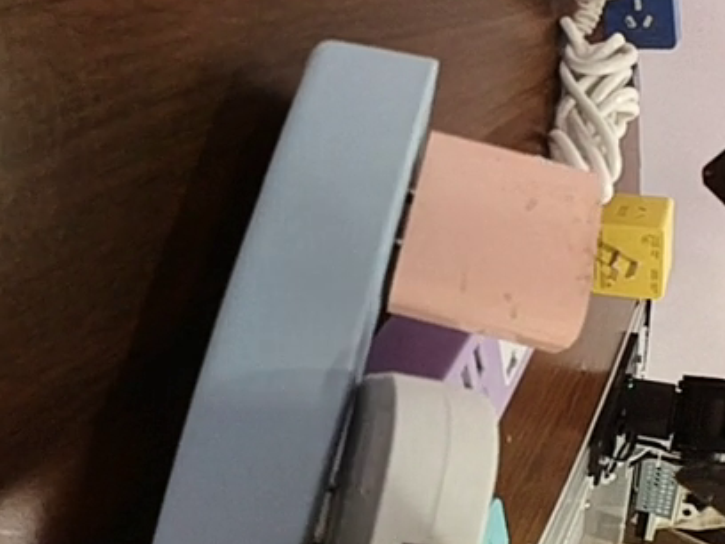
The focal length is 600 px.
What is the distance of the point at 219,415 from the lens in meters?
0.101

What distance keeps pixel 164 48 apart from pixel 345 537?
98mm

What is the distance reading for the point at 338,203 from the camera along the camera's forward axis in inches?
4.38

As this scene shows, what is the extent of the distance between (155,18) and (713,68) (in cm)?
65.8

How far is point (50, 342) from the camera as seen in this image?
99 mm

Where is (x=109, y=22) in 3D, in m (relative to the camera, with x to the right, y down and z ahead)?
(-0.049, -0.047, 0.101)

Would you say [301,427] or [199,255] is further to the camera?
[199,255]

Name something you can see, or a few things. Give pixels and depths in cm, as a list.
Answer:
- strip (281, 415): 10.1 cm
- white adapter (414, 530): 7.9 cm
- pink plug (503, 246): 12.5 cm

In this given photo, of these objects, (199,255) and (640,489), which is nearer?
(199,255)

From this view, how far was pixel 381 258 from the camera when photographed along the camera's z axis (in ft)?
0.359

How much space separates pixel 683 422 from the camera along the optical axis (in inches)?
20.99

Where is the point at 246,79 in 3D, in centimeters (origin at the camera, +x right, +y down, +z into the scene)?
(-2.7, -4.5, 13.3)

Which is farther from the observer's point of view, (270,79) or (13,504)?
(270,79)

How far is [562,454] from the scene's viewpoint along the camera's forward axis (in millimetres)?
438

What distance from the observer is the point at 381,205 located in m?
0.112

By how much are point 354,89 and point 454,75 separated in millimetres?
114

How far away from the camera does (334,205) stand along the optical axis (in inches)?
4.38

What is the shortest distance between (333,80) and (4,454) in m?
0.096
